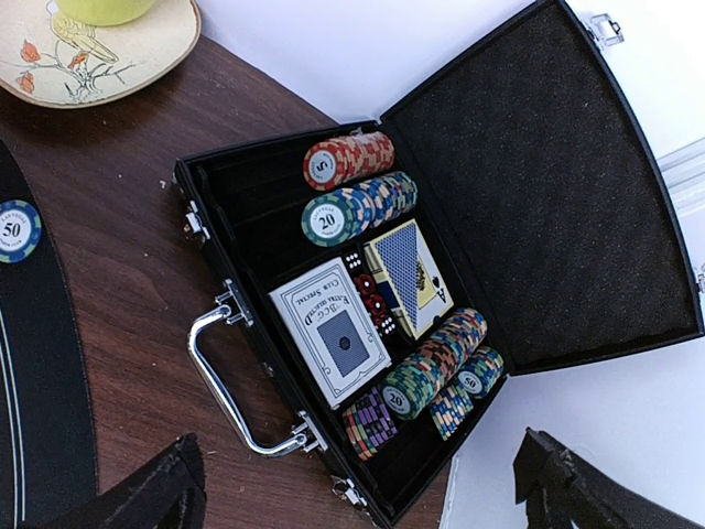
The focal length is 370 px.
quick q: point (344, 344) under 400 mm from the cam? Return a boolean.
True
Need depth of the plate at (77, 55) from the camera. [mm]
202 mm
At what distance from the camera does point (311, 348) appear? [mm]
241 mm
